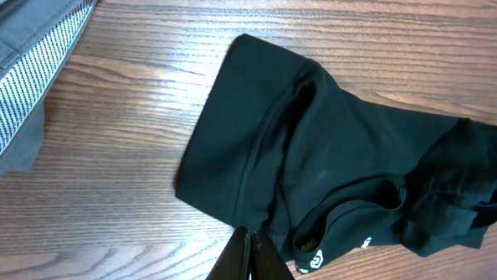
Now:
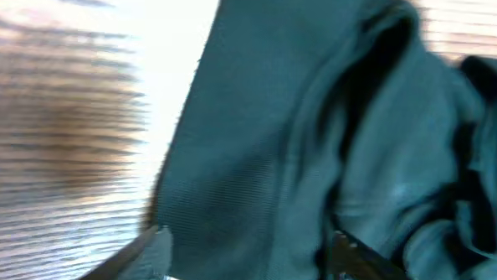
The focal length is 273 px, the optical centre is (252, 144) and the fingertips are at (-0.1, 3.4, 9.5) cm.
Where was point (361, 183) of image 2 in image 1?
[293, 166]
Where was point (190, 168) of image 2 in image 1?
[200, 149]
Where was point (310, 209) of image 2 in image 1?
[267, 178]
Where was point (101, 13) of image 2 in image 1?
[164, 71]
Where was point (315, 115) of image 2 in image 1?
[272, 127]
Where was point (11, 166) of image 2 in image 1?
[120, 140]
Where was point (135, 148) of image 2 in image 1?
[175, 136]
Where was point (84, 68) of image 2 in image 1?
[154, 96]
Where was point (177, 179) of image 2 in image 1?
[194, 154]
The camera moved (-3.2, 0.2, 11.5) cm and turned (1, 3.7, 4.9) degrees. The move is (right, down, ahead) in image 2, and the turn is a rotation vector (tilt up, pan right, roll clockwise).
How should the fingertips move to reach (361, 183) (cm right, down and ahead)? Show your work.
Same point in image 1: (293, 166)
Lens distortion: small
With the camera's turn undone = (293, 166) rotated by (-1, -3.7, -4.9) degrees = (277, 168)
Disparity in x = 277 − 361 = -84 px
Pixels from centre = 277 − 252 = 25 px
Depth = (focal length × move right − pixels from centre × move ahead) / disparity = (273 × (-3.2) − 25 × 11.5) / (-84) = (-873.6 − 287.5) / (-84) = -1161.1 / (-84) = 13.8 cm
Right of the camera = (x − centre x) × depth / focal length = (361 − 252) × 13.8 / 273 = 5.5 cm
Down from the camera = (y − centre y) × depth / focal length = (183 − 144) × 13.8 / 273 = 2.0 cm
Offset = (right, down, depth) − fingertips = (5.5, 2.0, 13.8) − (-0.1, 3.4, 9.5) = (5.6, -1.4, 4.3) cm
Would closing now pinch that exact spot? no
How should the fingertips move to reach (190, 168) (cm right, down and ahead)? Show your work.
Same point in image 1: (200, 149)
Lens distortion: small
With the camera's turn undone = (200, 149) rotated by (-1, -3.7, -4.9) degrees = (182, 159)
Disparity in y = 159 − 168 = -9 px, too small to triangulate
Depth ≈ 12.8 cm
Right of the camera = (x − centre x) × depth / focal length = (190 − 252) × 12.8 / 273 = -2.9 cm
Down from the camera = (y − centre y) × depth / focal length = (168 − 144) × 12.8 / 273 = 1.1 cm
Offset = (right, down, depth) − fingertips = (-2.9, 1.1, 12.8) − (-0.1, 3.4, 9.5) = (-2.8, -2.3, 3.3) cm
Would closing now pinch that exact spot? no
